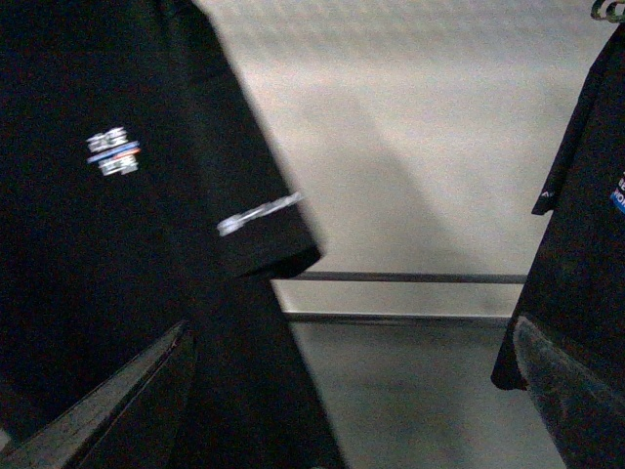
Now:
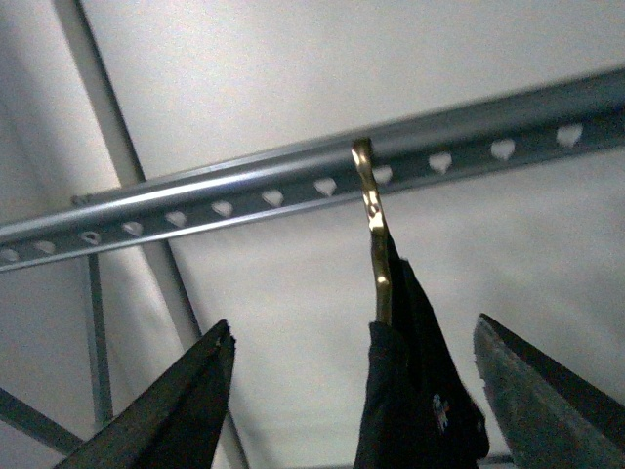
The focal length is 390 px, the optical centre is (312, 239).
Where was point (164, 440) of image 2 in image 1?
on the gripper
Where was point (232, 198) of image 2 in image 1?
out of view
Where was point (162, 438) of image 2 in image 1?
on the gripper
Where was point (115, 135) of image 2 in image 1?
out of view
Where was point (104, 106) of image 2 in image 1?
out of view
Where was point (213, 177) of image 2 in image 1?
out of view
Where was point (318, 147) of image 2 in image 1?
out of view
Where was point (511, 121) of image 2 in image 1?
out of view
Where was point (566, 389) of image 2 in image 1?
on the gripper
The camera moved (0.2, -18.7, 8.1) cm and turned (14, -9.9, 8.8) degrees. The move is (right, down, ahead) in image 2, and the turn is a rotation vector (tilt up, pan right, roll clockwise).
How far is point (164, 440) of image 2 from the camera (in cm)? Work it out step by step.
In image 1: it moves with the camera, so can't triangulate
Depth by eye ≈ 6.9 cm
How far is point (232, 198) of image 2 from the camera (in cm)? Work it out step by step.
In image 1: out of view, so can't triangulate
Depth by eye ≈ 36.9 cm
